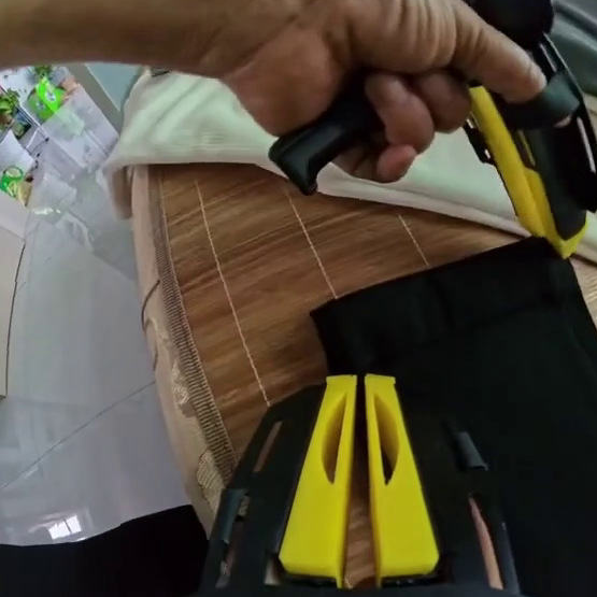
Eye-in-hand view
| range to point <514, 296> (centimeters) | 13.7 |
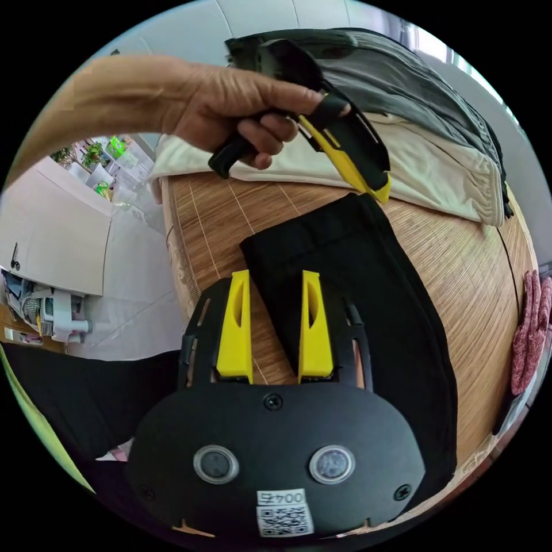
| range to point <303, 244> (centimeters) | 14.5 |
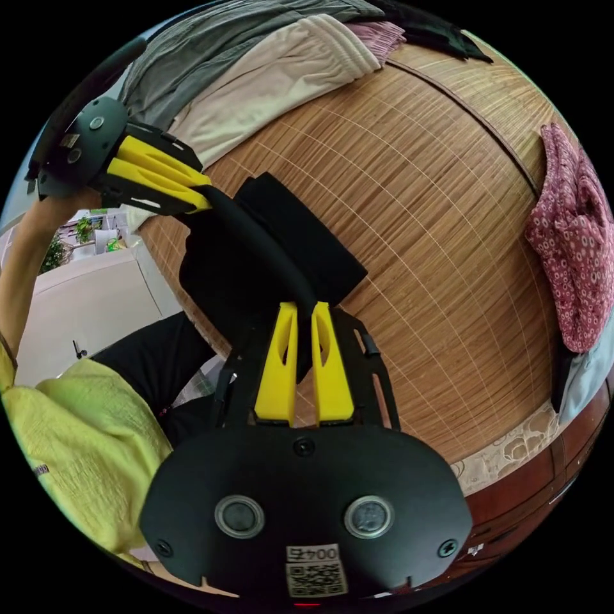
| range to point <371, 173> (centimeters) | 17.6 |
